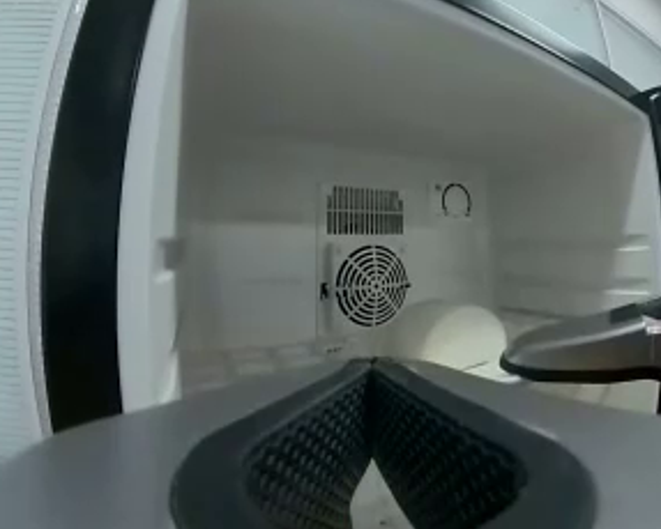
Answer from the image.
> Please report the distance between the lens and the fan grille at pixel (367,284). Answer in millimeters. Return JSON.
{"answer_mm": 334}
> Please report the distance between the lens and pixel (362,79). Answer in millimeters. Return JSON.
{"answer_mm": 176}
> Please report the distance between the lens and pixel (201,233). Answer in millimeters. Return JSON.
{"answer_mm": 281}
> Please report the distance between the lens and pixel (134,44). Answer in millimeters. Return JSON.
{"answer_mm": 78}
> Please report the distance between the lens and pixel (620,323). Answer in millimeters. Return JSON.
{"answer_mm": 134}
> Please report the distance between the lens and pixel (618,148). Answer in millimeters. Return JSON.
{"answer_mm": 236}
